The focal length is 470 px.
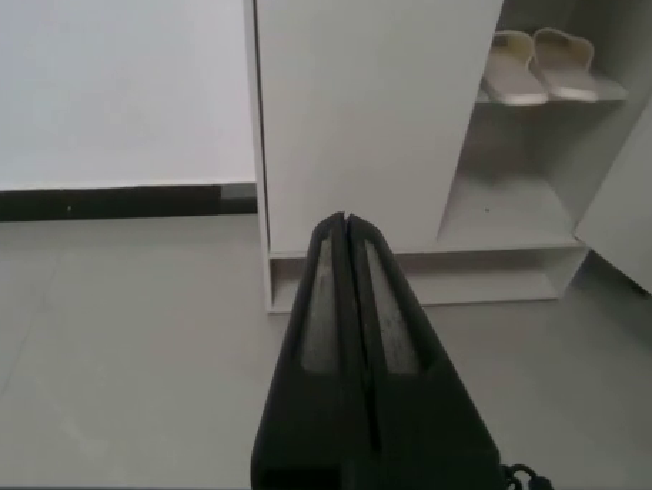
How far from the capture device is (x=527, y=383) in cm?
74.5

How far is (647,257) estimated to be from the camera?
0.678 meters

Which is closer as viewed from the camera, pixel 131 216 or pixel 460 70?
pixel 460 70

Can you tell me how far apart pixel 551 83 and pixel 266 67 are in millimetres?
392

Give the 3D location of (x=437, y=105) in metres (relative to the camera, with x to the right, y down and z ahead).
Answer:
(0.130, -0.164, 0.556)

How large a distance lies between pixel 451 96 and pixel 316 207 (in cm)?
21.7

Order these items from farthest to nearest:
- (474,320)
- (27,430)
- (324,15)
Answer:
(474,320), (27,430), (324,15)

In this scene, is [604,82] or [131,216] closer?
[604,82]

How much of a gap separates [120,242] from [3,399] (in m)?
0.337

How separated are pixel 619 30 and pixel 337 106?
1.498ft

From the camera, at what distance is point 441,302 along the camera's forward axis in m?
0.820

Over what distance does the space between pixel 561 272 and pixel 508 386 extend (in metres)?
0.233

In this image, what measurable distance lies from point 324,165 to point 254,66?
6.07 inches

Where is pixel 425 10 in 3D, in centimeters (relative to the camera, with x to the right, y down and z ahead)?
(10.0, -23.6, 47.8)

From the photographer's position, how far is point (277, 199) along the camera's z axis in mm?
613

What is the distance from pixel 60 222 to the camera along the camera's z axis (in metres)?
0.929

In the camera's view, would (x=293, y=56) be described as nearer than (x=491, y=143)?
Yes

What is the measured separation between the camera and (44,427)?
663 mm

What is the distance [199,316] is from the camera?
0.802 metres

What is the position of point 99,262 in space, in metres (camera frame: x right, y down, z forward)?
(-0.433, 0.032, 0.876)

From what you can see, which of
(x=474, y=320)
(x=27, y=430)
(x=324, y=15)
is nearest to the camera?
(x=324, y=15)

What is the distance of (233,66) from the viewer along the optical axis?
784 mm

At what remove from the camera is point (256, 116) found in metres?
0.520
